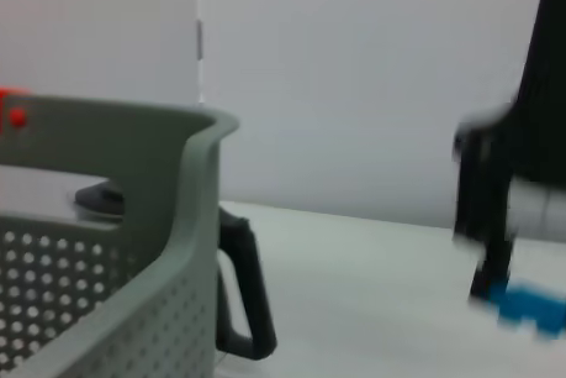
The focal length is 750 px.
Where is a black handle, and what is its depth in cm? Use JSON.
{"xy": [237, 237], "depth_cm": 45.2}
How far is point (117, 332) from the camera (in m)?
0.225
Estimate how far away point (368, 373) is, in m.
0.508
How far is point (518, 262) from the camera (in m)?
0.719
